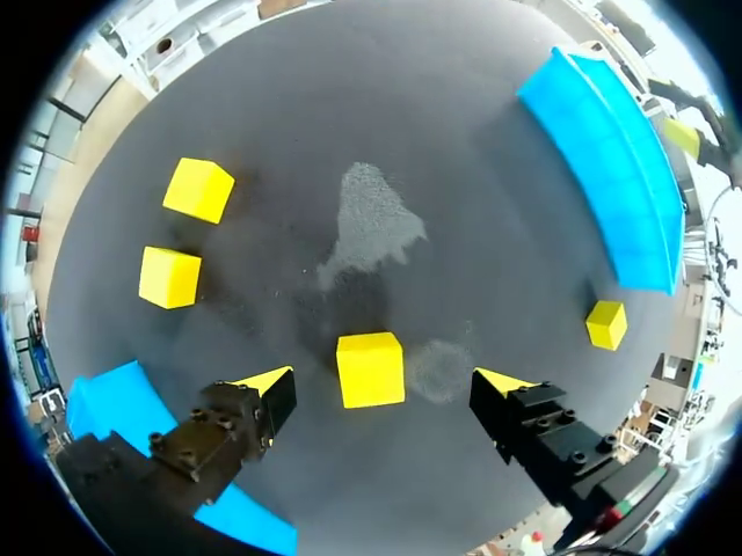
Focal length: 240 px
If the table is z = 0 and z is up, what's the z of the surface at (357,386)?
1.2 inches
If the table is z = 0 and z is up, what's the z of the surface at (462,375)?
0.0 inches
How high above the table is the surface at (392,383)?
1.2 inches
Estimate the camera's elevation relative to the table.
5.3 inches
